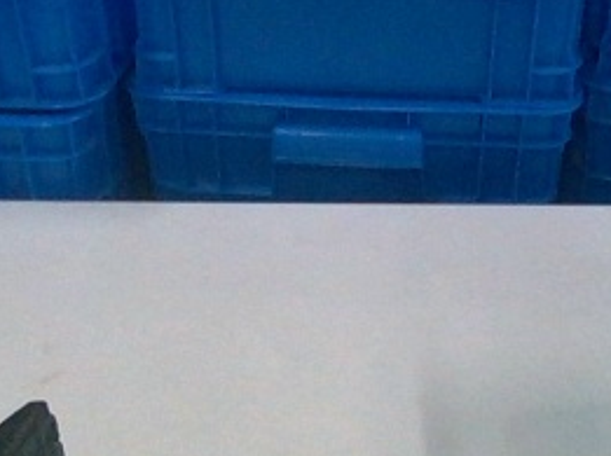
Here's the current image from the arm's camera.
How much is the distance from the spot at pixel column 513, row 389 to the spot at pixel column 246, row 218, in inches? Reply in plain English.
The Euclidean distance from the spot at pixel column 513, row 389 to the spot at pixel column 246, row 218 measures 8.7 inches.
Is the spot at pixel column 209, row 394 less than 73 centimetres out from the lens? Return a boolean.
True
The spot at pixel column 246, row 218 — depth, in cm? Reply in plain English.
From the viewpoint of this photo, the spot at pixel column 246, row 218 is 61.6 centimetres away.
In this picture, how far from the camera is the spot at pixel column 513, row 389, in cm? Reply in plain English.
The distance from the camera to the spot at pixel column 513, row 389 is 46.8 centimetres.
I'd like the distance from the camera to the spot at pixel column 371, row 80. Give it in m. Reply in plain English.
The camera sees the spot at pixel column 371, row 80 at a depth of 0.638 metres.
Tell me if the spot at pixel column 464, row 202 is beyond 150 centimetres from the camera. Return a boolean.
False
